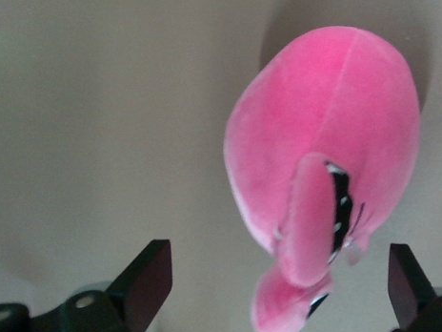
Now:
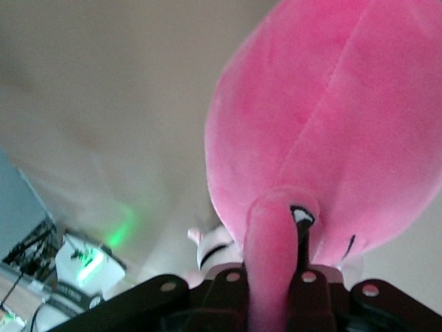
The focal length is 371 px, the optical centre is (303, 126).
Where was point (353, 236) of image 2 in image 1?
moved
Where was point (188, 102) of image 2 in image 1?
[151, 238]
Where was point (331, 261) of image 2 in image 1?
moved
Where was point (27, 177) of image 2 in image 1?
out of view
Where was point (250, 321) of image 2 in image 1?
on the gripper
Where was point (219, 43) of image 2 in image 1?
[193, 188]
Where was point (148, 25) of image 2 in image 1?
[127, 165]
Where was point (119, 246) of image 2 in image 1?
out of view
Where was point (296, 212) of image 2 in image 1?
moved
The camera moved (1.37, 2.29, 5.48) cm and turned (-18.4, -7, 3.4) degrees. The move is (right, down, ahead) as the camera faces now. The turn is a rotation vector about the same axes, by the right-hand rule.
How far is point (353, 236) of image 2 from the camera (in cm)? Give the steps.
In image 1: it moved, so can't triangulate
Depth ≈ 15.1 cm
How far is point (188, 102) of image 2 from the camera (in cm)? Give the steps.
In image 1: (151, 238)
Lens distortion: small
Corrected for the turn = (151, 238) rotated by (18.4, 7, -3.4) degrees = (210, 120)
Disparity in x = 210 − 188 = 22 px
Pixels from centre = 210 − 303 = -93 px
Depth = (focal length × move right − pixels from centre × move ahead) / disparity = (371 × 1.37 − (-93) × 5.48) / 22 = (508.27 − (-509.64)) / 22 = 1017.91 / 22 = 46.3 cm
